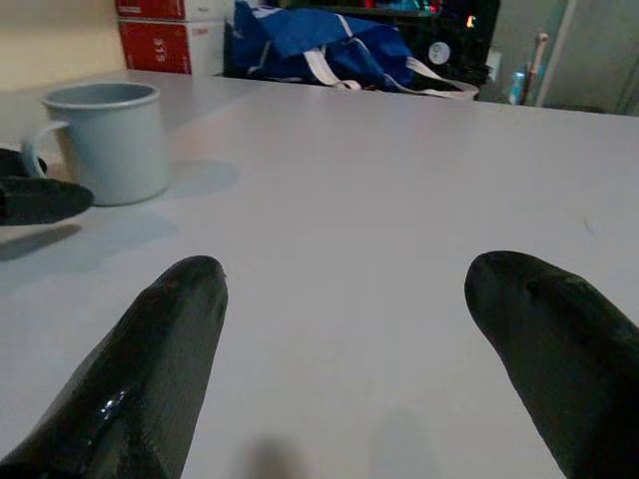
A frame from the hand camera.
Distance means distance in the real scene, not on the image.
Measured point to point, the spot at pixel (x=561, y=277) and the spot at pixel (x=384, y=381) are 122 mm apart.
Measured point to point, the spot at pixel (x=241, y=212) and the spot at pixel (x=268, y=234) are 40 mm apart.
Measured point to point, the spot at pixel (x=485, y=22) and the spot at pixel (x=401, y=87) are 411 mm apart.
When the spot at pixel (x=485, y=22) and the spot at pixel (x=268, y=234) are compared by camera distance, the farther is the spot at pixel (x=485, y=22).
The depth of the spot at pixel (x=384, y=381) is 183 mm.
